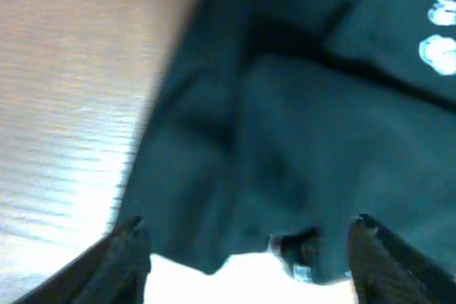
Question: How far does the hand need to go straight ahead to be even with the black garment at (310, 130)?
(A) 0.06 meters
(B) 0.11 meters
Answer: B

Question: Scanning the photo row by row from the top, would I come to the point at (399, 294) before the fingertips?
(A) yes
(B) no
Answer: B

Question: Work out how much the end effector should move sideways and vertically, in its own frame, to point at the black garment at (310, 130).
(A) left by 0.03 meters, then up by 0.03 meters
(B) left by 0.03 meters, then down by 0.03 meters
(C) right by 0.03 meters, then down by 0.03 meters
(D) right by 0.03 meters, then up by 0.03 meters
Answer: C

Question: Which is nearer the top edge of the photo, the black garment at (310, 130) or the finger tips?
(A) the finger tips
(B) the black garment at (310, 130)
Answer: B

